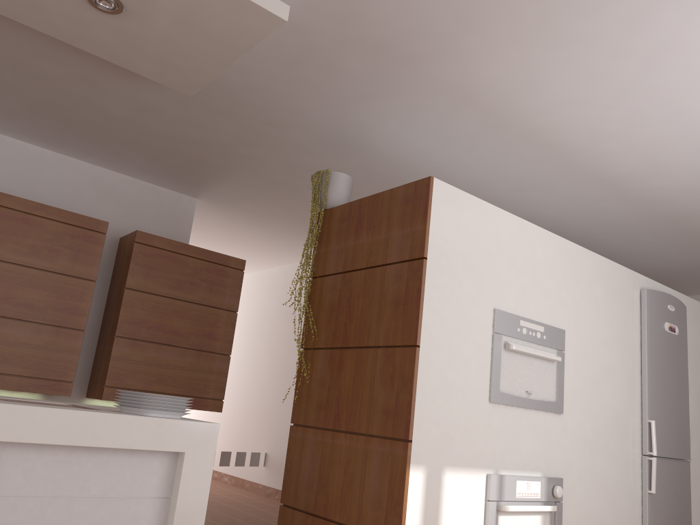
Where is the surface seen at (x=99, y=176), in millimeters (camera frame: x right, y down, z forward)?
(-1902, -651, 4603)

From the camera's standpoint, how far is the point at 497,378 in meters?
2.94

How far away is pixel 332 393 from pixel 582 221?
2616 mm

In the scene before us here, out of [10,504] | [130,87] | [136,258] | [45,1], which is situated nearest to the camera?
[10,504]

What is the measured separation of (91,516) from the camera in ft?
5.91

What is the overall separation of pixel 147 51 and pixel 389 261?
4.82 ft

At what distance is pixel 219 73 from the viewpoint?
285 centimetres

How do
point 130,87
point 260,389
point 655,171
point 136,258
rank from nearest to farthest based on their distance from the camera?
point 130,87, point 655,171, point 136,258, point 260,389

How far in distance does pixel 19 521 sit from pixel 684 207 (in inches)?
164

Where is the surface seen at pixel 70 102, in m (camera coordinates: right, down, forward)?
(-1.67, -0.96, 3.62)

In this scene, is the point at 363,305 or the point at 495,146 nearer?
the point at 363,305

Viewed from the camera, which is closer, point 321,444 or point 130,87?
point 321,444

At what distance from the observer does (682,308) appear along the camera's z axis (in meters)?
4.23

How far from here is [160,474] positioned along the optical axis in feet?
6.38

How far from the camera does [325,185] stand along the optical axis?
346 cm

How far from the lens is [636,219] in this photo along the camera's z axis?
4.44m

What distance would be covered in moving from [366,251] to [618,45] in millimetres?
1453

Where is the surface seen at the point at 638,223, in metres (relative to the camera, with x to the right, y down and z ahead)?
(2.15, -0.29, 4.52)

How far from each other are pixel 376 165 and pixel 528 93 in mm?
1263

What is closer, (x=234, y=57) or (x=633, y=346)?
(x=234, y=57)

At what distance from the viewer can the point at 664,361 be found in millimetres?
3945

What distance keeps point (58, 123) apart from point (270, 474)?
4.01 m

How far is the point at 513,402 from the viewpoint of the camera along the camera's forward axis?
9.82ft
